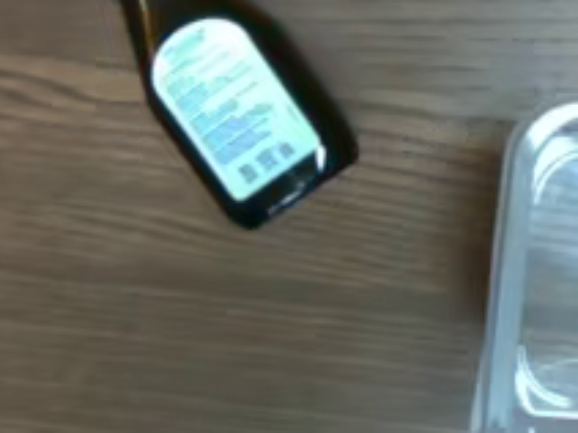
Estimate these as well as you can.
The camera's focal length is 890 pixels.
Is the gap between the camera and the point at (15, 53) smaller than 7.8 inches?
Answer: no
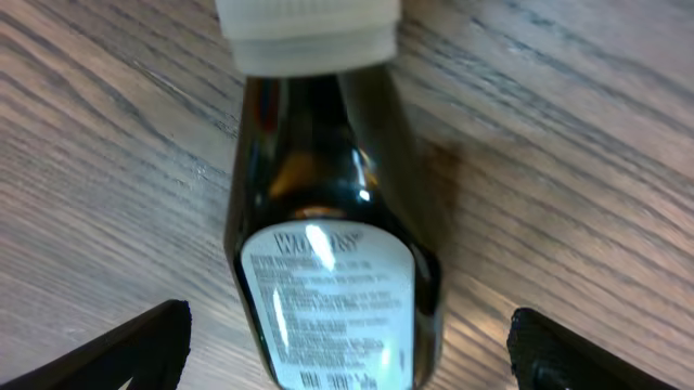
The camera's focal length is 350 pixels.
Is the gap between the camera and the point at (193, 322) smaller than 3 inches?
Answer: no
